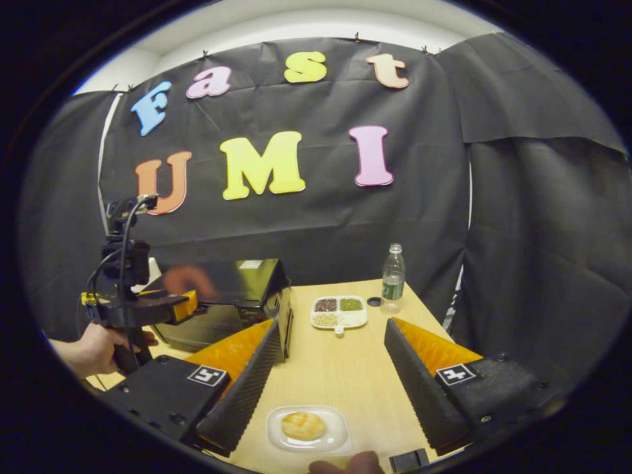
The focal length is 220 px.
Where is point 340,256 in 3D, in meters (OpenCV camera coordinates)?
(0.101, 0.093, 0.878)

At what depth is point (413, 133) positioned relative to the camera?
29.81 inches

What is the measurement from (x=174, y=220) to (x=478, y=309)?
1460 mm

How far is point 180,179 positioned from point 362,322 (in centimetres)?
92.8

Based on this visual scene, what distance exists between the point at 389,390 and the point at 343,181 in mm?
802

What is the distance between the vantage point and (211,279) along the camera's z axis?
42.9 centimetres

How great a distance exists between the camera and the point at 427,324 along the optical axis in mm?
438

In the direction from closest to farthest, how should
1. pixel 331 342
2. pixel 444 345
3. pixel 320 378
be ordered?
pixel 444 345
pixel 320 378
pixel 331 342

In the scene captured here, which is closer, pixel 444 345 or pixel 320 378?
pixel 444 345

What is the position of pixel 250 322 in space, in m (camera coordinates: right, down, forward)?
(-0.119, 0.170, 0.334)

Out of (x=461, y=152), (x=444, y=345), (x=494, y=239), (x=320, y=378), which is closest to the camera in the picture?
(x=444, y=345)

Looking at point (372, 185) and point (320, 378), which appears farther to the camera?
point (372, 185)

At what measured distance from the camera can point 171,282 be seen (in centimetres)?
41.5

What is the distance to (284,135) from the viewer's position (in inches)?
31.08

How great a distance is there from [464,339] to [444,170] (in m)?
0.997

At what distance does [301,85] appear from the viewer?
0.714 meters

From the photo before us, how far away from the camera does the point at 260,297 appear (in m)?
0.350

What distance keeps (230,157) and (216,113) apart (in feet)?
0.912

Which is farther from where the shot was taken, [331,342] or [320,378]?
[331,342]

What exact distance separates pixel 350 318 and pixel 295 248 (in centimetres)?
44.7

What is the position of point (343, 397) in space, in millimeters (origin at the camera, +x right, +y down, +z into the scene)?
(44, 338, 278)

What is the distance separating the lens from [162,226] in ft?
2.466

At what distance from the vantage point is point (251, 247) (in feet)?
2.834
